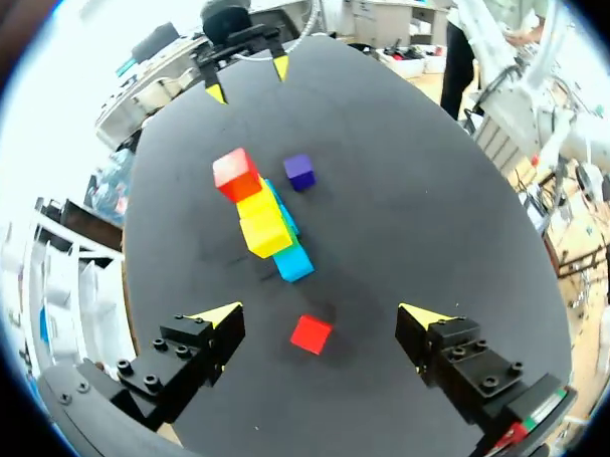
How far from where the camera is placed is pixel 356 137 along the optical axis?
0.294 m

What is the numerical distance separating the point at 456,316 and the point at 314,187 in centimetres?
24.3

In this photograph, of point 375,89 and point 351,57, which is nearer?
point 375,89

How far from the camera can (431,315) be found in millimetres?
80

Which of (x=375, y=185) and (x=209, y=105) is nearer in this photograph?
(x=375, y=185)

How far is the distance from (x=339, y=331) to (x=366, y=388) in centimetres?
7.6

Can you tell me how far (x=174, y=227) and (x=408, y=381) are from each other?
396 mm

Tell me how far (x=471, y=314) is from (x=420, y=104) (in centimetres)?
35.5

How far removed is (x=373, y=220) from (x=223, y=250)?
0.646 feet

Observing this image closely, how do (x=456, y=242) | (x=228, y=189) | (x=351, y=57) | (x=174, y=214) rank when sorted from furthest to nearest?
(x=351, y=57)
(x=174, y=214)
(x=456, y=242)
(x=228, y=189)

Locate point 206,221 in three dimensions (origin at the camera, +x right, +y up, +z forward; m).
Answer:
(-0.148, 0.011, 0.294)

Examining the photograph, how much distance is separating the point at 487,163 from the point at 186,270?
49.8cm

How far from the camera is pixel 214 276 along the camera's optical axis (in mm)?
259

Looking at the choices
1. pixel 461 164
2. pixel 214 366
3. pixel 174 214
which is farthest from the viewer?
pixel 174 214

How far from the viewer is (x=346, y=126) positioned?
0.306m

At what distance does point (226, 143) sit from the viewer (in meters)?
0.348

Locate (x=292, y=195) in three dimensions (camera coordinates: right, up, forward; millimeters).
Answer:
(-16, 44, 277)

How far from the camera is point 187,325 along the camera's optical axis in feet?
0.225

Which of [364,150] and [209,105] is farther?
[209,105]

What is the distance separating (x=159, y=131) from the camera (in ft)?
1.498

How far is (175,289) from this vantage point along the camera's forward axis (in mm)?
265

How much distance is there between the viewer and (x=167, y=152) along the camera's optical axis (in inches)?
15.57

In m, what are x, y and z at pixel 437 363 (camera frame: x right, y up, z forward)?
(0.048, -0.050, 0.055)
